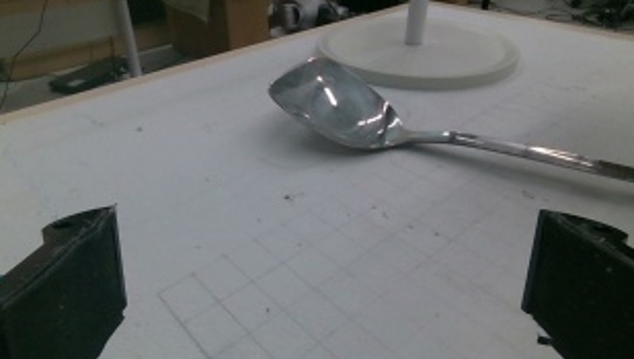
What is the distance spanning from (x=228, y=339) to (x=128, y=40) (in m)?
1.911

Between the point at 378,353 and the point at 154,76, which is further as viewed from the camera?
the point at 154,76

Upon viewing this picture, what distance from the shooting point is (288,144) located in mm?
330

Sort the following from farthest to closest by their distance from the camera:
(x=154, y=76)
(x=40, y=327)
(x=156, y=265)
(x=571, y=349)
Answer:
(x=154, y=76) > (x=156, y=265) > (x=571, y=349) > (x=40, y=327)

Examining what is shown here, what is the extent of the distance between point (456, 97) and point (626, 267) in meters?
0.351

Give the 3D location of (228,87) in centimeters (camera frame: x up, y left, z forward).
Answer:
(8.7, 8.4, 42.2)

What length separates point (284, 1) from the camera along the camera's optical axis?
2467 millimetres

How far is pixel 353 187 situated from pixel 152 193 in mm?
128

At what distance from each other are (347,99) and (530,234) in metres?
0.145

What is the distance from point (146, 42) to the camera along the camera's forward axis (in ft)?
8.003

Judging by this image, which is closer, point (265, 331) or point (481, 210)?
point (265, 331)

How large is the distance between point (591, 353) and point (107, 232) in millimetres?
91

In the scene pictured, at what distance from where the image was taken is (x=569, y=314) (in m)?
0.086

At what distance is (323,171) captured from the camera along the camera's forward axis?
300mm

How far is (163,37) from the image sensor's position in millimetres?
2493

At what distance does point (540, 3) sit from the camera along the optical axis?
11.008 feet

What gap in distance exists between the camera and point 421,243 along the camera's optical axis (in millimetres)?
242

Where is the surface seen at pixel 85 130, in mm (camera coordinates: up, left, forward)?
(40, 188, 348)

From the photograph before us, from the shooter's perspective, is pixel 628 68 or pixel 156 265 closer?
pixel 156 265

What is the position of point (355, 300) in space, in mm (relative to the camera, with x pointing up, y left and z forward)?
(-56, -18, 206)

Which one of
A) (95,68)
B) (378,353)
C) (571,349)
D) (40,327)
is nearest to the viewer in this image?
(40,327)

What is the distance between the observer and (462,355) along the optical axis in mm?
184
